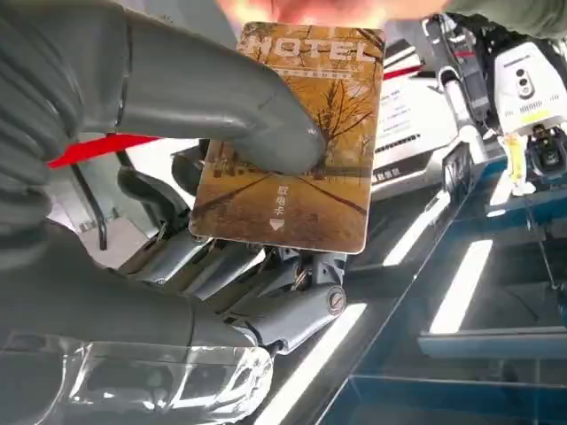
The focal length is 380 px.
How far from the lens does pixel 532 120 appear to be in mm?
1576

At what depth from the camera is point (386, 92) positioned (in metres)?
7.029

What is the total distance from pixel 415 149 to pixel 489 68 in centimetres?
552.7

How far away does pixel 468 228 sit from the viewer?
369.1cm

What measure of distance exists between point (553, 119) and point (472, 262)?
1.964 m

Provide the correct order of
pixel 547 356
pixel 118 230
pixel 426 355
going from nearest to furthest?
pixel 118 230 → pixel 547 356 → pixel 426 355

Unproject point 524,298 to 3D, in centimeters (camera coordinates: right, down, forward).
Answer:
(178.7, 64.3, 268.3)

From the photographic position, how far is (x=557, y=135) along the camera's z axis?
1.663 meters

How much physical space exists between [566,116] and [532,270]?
1.851m

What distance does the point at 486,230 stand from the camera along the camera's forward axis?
366.9cm

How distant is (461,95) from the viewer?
5.801ft

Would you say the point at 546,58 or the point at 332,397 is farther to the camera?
the point at 332,397

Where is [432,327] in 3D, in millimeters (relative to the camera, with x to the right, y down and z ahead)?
(1059, 815, 2620)

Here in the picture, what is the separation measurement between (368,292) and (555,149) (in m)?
2.350

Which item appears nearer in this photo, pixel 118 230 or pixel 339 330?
pixel 118 230

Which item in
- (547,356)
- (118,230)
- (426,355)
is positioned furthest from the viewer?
(426,355)

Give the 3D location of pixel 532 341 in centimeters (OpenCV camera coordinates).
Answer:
(139.8, 72.7, 202.3)

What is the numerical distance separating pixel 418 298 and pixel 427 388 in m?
1.106

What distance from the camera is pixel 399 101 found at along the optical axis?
693.0cm

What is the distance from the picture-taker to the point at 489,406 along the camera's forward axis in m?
1.954

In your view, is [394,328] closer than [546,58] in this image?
No

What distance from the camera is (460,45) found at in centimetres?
172.9

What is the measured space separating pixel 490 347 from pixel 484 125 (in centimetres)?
135.3
